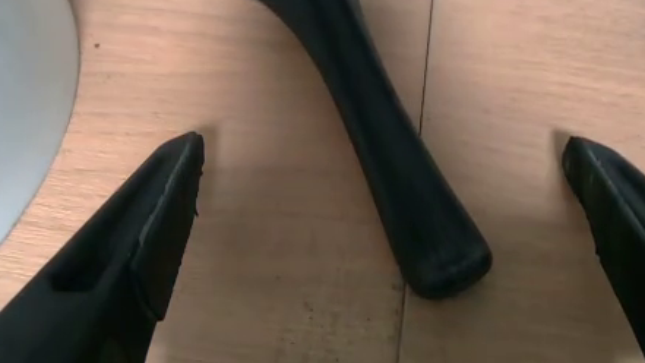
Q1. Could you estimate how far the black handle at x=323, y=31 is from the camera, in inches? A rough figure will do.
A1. Somewhere near 5 inches.

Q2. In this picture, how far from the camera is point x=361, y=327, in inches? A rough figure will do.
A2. It's 5 inches away.

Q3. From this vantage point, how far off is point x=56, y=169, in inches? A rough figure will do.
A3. Roughly 6 inches.

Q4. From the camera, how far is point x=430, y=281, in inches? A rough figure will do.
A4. 4 inches, roughly.

